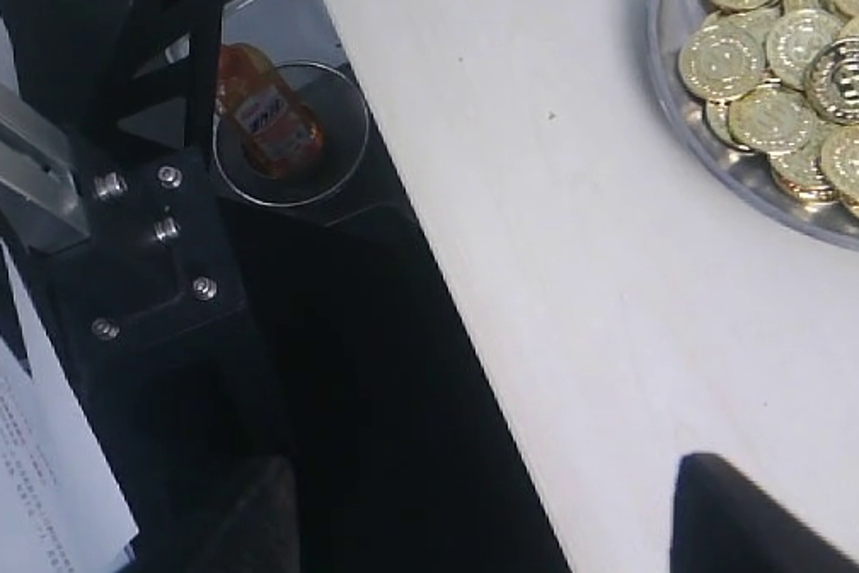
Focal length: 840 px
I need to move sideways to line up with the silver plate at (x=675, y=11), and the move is 87 millimetres to the right.
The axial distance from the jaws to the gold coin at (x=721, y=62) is 259 millimetres.
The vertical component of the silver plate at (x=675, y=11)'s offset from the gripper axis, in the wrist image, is 57 millimetres up.
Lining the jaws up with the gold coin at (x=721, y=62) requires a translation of 103 millimetres to the right and 38 millimetres up.
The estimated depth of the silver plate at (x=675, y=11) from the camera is 363 millimetres.
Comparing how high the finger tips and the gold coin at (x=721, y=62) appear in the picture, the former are lower.
